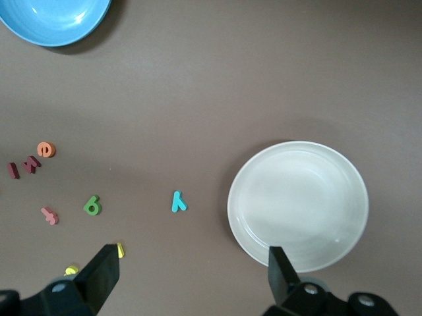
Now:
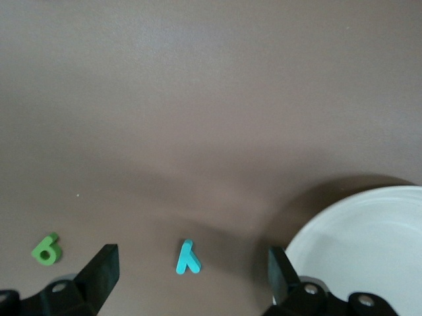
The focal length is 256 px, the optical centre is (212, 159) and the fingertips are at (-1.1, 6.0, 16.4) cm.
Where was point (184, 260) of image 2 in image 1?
[176, 203]
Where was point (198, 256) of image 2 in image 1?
[184, 199]
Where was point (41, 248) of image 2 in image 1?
[89, 204]
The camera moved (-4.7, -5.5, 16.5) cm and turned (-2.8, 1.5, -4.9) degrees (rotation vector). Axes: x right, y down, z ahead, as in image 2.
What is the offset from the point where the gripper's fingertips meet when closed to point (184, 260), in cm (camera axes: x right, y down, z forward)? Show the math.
Match in image 1: (176, 203)
Lens distortion: small
Without the rotation = (176, 203) rotated by (2.8, -1.5, 4.9) degrees = (166, 187)
Shift in y = 187 − 260 = -73 px
Pixels from centre = 187 − 159 = 28 px
Depth = (focal length × move down − pixels from centre × move ahead) ÷ shift = (256 × (-5.5) − 28 × 16.5) ÷ (-73) = (-1408 − 462) ÷ (-73) = -1870 ÷ (-73) = 25.6 cm
Right of the camera = (x − centre x) × depth ÷ focal length = (184 − 212) × 25.6 ÷ 256 = -2.8 cm
Down from the camera = (y − centre y) × depth ÷ focal length = (260 − 159) × 25.6 ÷ 256 = 10.1 cm
From the fingertips = (right, down, depth) − fingertips = (-2.8, 10.1, 25.6) − (-1.1, 6.0, 16.4) = (-1.7, 4.1, 9.2) cm
Would the fingertips close on that exact spot? no
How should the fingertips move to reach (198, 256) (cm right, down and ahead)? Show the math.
Match in image 1: (184, 199)
Lens distortion: small
Without the rotation = (184, 199) rotated by (2.8, -1.5, 4.9) degrees = (175, 184)
Shift in y = 184 − 256 = -72 px
Pixels from centre = 184 − 159 = 25 px
Depth = (focal length × move down − pixels from centre × move ahead) ÷ shift = (256 × (-5.5) − 25 × 16.5) ÷ (-72) = (-1408 − 412.5) ÷ (-72) = -1820.5 ÷ (-72) = 25.3 cm
Right of the camera = (x − centre x) × depth ÷ focal length = (198 − 212) × 25.3 ÷ 256 = -1.4 cm
Down from the camera = (y − centre y) × depth ÷ focal length = (256 − 159) × 25.3 ÷ 256 = 9.6 cm
From the fingertips = (right, down, depth) − fingertips = (-1.4, 9.6, 25.3) − (-1.1, 6.0, 16.4) = (-0.3, 3.6, 8.9) cm
Would the fingertips close on that exact spot? no
